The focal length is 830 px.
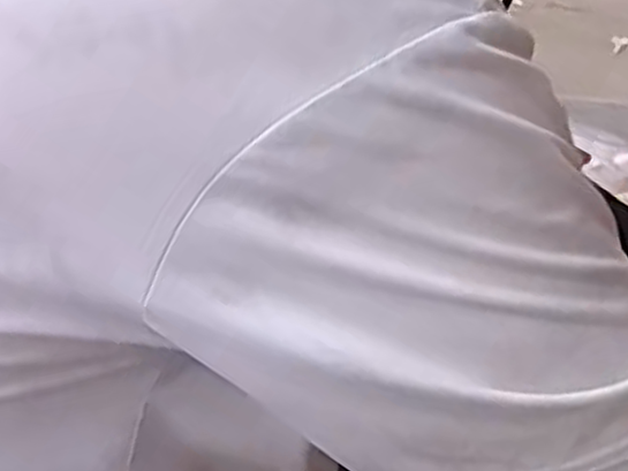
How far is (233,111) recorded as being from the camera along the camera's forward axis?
0.27m

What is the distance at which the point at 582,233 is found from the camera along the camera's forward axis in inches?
11.64

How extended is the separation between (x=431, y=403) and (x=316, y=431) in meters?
0.05

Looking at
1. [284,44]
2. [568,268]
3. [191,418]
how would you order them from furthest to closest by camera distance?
[191,418] → [568,268] → [284,44]

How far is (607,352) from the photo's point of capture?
0.30 metres

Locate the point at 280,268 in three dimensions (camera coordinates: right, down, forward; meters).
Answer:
(-0.012, 0.012, 0.297)

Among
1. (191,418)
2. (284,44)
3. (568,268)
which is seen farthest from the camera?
(191,418)

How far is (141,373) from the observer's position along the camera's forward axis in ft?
1.29

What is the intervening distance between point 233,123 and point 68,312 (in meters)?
0.11

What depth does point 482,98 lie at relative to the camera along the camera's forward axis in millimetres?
267

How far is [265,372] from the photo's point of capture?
1.030ft

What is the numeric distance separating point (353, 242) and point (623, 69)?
1488 mm

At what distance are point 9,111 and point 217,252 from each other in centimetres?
8.8

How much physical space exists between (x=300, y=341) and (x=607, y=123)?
130.6 cm

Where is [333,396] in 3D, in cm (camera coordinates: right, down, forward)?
(0.7, 5.9, 31.2)

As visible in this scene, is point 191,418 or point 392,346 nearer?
point 392,346

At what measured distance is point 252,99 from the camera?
27.0 centimetres

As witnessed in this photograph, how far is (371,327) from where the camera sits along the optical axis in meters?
0.29

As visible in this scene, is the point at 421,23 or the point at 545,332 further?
the point at 545,332

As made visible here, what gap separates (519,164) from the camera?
27.2 cm

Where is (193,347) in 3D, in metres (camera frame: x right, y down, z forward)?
(-0.046, 0.042, 0.319)

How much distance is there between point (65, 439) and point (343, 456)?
0.511 ft

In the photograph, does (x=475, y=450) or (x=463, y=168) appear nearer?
(x=463, y=168)
